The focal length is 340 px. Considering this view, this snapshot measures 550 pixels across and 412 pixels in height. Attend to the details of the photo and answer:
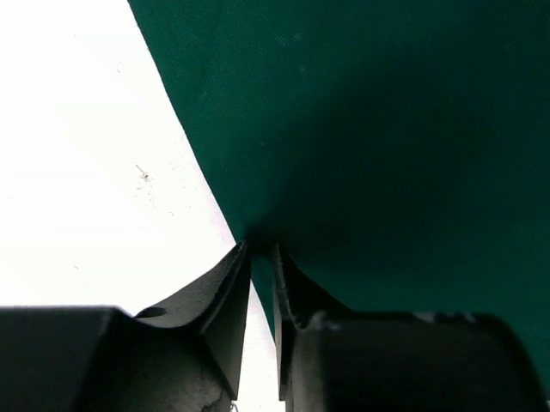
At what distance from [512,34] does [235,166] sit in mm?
97

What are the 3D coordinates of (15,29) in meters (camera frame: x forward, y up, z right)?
(0.140, 0.076, -0.108)

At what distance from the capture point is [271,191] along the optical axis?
5.43 inches

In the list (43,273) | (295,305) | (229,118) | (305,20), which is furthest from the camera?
(43,273)

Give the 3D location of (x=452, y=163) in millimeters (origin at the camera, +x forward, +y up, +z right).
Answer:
(112, 15, 60)

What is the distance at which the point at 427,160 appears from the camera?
0.11m

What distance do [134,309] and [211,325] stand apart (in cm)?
17.0

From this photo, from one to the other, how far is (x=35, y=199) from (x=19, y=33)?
3.51 inches

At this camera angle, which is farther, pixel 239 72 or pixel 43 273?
pixel 43 273

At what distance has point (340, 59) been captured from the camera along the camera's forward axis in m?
0.11

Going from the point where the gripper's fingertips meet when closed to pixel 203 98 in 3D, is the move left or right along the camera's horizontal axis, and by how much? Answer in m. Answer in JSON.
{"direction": "left", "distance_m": 0.022}

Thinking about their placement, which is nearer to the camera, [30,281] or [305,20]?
[305,20]

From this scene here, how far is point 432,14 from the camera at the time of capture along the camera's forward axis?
0.09 m

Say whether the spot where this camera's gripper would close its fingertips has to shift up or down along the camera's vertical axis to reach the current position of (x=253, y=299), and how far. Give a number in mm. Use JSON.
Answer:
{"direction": "down", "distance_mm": 30}

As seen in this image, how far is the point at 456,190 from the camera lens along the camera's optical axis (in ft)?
0.38

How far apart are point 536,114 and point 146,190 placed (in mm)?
152

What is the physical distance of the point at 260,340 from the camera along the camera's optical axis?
18.9 cm

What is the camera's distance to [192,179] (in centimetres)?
14.9

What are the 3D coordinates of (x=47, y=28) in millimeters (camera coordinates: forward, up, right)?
(135, 73, -91)

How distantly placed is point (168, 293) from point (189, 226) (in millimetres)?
54

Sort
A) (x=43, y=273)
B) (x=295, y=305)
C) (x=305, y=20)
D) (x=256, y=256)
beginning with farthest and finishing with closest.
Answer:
(x=43, y=273)
(x=256, y=256)
(x=305, y=20)
(x=295, y=305)

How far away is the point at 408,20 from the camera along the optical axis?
9.6cm

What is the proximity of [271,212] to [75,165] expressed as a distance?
0.10 m

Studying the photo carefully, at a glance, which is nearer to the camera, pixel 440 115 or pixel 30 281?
pixel 440 115

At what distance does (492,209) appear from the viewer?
0.11 m

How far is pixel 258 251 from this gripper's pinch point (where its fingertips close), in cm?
0.6

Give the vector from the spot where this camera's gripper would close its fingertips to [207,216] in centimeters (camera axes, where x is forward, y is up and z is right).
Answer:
(0.7, 1.4, -2.5)
